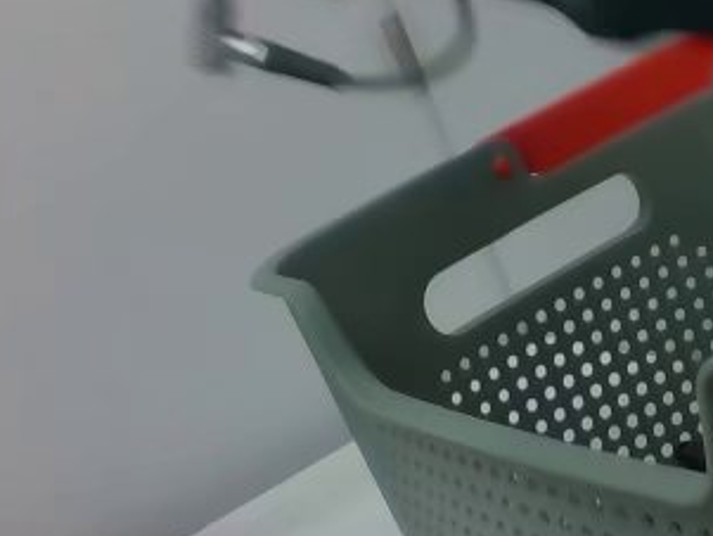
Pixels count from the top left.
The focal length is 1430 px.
Prompt: Please report the distance between the lens and pixel (373, 359). Roughly is fine.
Response: approx. 55 cm

Prompt: Does pixel (709, 217) fall at a range of less than 30 cm from the camera?
Response: no

Prompt: Could you work out the distance between pixel (34, 122) and pixel (373, 359)? Roughly is fine.
Response: approx. 38 cm

